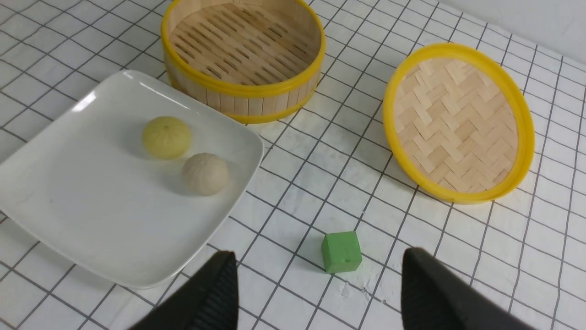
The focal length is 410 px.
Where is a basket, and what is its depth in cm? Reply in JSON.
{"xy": [245, 45], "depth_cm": 61.5}
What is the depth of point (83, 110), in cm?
52.7
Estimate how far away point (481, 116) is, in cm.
59.8
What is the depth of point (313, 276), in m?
0.46
